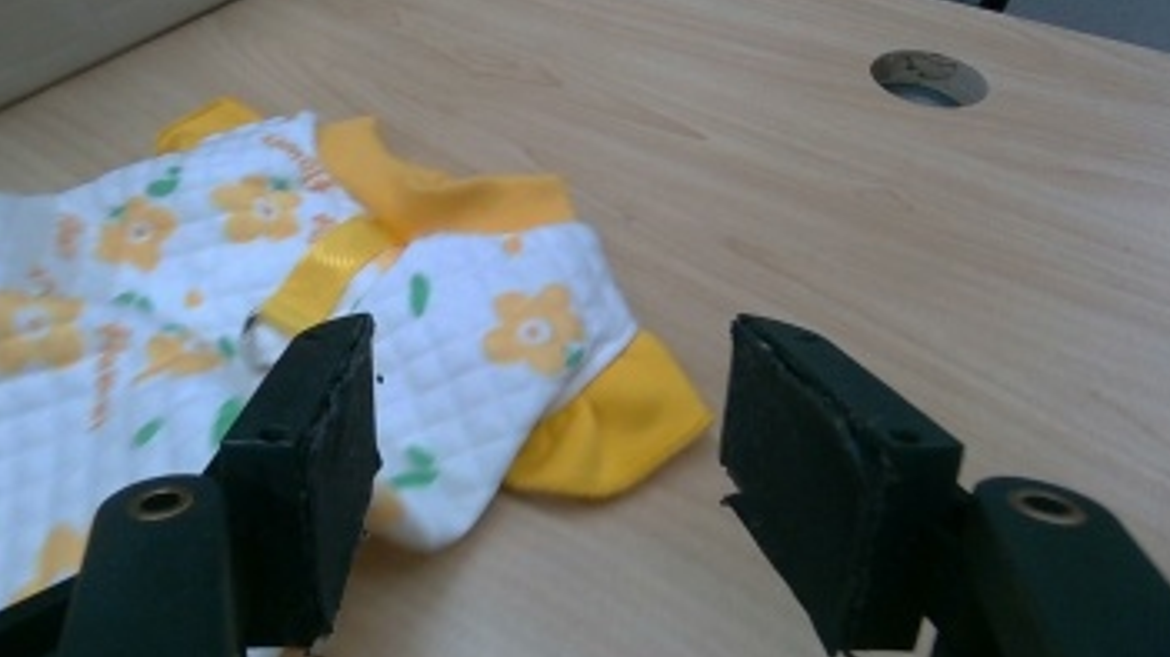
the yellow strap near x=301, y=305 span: 46 mm
